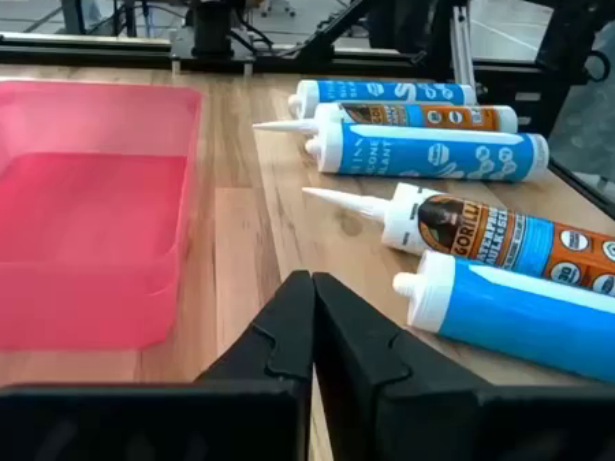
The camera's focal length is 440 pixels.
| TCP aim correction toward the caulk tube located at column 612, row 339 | right by 17.6 centimeters and down by 9.1 centimeters |
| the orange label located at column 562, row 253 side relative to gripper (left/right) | right |
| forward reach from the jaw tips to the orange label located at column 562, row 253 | 17.6 centimeters |
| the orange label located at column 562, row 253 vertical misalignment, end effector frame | down by 6.9 centimeters |
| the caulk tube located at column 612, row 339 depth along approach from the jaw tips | 11.0 centimeters |
